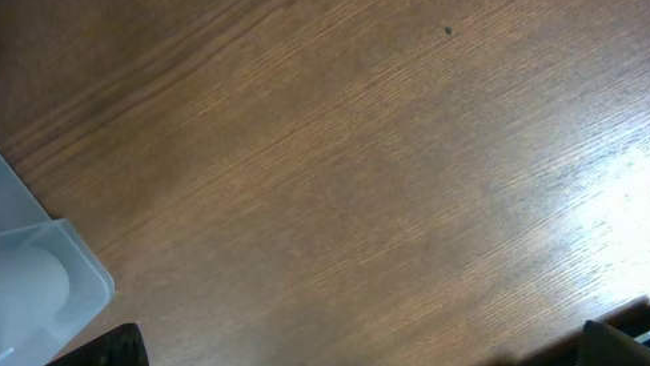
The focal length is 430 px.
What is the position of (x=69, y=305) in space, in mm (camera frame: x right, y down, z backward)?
(-181, 88, -318)

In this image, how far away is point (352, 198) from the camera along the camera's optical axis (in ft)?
1.020

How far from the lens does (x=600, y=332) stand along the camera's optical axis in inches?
3.32

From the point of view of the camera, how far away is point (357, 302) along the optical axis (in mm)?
325

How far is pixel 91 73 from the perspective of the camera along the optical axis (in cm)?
31.7

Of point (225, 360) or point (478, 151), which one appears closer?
point (478, 151)

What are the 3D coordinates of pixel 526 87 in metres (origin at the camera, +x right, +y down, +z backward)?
(0.136, -0.065, -0.283)

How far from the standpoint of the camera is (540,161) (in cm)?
29.0

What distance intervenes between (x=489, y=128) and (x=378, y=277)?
5.25 inches

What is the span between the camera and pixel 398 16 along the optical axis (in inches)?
11.21

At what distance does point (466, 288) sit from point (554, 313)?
0.069 m

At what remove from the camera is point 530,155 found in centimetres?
29.0

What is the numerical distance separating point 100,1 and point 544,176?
0.329 m

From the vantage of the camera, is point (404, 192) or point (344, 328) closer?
point (404, 192)

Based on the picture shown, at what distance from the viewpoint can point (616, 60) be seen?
27.3 cm

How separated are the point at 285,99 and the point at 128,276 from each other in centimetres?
18.5

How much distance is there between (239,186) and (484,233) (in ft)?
0.592

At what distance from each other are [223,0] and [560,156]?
25.3cm

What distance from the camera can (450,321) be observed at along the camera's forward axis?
0.319 m

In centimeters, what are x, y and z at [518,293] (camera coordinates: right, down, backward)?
(14.4, 8.2, -30.9)

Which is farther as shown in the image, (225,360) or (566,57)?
(225,360)
